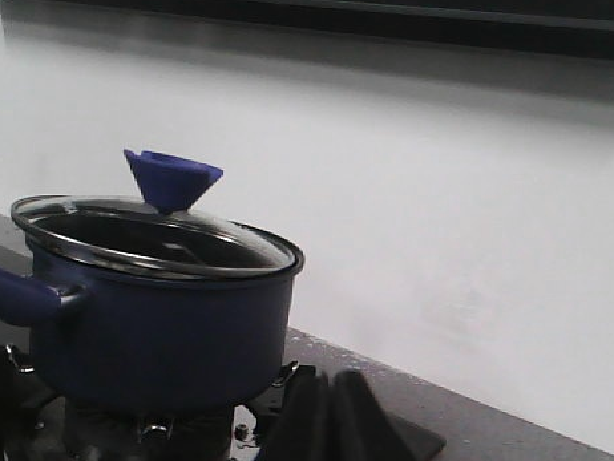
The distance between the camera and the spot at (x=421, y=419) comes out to 527 millimeters.
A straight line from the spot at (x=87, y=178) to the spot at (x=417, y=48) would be 465 millimeters long.
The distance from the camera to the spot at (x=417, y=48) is 576 millimeters.
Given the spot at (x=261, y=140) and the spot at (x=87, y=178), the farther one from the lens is the spot at (x=87, y=178).
